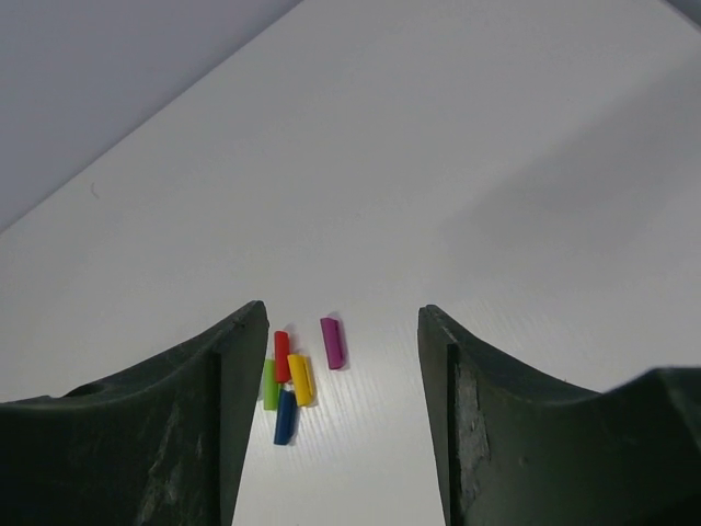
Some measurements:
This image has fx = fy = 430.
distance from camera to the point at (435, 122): 37.6 cm
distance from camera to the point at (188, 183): 50.1 cm
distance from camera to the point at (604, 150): 30.5 cm
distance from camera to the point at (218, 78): 54.6 cm
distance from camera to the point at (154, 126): 57.4 cm
